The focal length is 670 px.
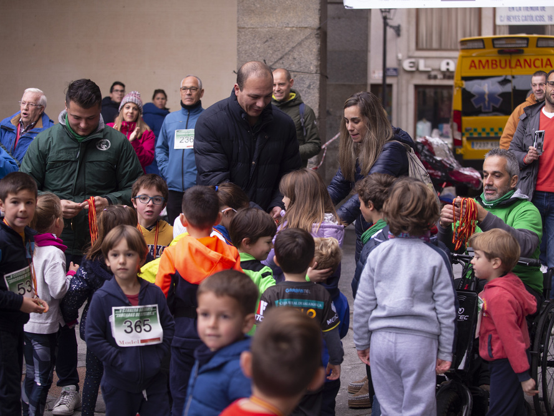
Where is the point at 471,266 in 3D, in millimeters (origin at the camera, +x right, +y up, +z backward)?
(1076, -321, -3687)

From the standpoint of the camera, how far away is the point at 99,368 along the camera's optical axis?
355 centimetres

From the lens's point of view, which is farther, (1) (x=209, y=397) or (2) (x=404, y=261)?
(2) (x=404, y=261)

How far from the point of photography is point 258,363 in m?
1.83

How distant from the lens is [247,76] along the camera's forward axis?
163 inches

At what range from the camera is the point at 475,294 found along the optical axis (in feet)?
11.1

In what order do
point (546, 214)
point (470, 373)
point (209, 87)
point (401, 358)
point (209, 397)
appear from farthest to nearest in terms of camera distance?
point (209, 87) > point (546, 214) > point (470, 373) > point (401, 358) > point (209, 397)

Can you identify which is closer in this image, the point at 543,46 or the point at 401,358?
the point at 401,358

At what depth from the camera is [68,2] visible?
9.40 m

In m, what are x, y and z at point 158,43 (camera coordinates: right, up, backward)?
(-1.67, 2.32, -9.47)

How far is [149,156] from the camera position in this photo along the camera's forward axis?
6691 millimetres

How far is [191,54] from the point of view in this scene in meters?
9.43

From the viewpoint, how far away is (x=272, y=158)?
4426 millimetres

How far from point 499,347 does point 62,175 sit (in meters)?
2.85

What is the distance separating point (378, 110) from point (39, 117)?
2952mm

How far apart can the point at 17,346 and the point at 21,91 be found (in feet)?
22.5

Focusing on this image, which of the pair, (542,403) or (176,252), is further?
(542,403)

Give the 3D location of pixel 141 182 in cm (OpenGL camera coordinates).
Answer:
(-83, 16, -409)

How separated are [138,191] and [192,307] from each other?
1.09 meters

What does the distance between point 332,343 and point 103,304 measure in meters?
1.09

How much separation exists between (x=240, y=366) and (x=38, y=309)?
63.0 inches

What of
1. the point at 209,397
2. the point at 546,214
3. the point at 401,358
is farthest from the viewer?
the point at 546,214

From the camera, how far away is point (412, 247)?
3.07 metres
